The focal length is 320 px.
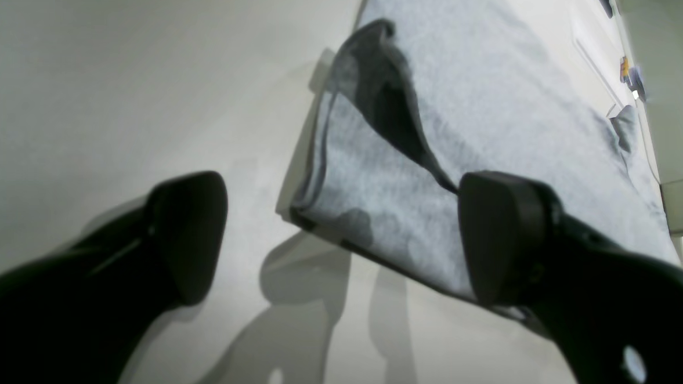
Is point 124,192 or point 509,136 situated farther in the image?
point 509,136

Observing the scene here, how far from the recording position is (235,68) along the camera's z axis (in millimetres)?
143

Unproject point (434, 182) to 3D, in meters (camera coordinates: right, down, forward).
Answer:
(0.060, -0.006, 0.202)

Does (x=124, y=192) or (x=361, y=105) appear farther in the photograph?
(x=361, y=105)

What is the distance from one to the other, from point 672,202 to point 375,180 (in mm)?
743

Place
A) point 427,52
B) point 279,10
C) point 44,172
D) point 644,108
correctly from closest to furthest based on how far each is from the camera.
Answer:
1. point 44,172
2. point 279,10
3. point 427,52
4. point 644,108

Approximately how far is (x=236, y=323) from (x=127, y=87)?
0.097 metres

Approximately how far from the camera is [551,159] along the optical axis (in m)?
0.330

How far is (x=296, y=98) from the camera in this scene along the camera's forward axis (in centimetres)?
15.7

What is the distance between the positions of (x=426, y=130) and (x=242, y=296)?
0.151 m

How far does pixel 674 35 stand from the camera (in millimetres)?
710

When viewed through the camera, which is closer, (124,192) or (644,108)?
(124,192)

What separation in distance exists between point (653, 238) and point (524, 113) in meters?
0.327

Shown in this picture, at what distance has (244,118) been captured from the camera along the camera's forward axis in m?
0.140

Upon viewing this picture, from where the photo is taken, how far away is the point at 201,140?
12.8 cm

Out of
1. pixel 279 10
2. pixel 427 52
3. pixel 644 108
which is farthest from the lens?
pixel 644 108

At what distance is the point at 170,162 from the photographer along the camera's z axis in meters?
0.119

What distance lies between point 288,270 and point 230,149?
0.186ft

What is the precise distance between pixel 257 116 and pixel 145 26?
54 mm

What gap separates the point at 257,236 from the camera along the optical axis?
0.131 metres

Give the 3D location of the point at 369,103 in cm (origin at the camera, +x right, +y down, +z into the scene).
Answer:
(1.6, -5.2, 18.5)

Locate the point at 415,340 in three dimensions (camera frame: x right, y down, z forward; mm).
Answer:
(39, 78, 165)

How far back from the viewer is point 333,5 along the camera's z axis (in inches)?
7.29
